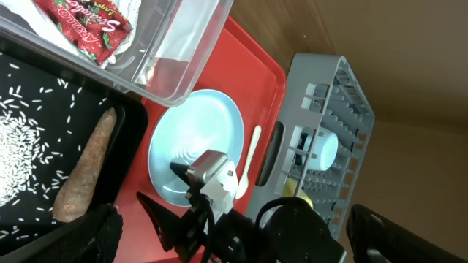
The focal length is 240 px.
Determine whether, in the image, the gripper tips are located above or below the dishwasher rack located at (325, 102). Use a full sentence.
In the image, the gripper tips are below the dishwasher rack located at (325, 102).
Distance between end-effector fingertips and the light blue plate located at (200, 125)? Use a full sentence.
The light blue plate sits 29 centimeters from the gripper's fingertips.
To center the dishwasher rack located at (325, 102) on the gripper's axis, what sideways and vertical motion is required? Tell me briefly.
Move the gripper 18 centimeters right and 8 centimeters down.
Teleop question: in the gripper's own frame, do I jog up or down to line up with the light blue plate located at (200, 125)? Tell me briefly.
It's down.
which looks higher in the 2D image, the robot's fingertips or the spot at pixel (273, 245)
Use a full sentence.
In the 2D image, the robot's fingertips appear higher than the spot at pixel (273, 245).
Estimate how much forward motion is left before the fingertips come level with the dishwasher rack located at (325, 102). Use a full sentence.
The remaining forward travel before the fingers are even with the dishwasher rack is 38 centimeters.
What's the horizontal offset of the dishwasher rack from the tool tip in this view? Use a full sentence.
Relative to the jaws, the side-to-side position of the dishwasher rack is 18 centimeters right.
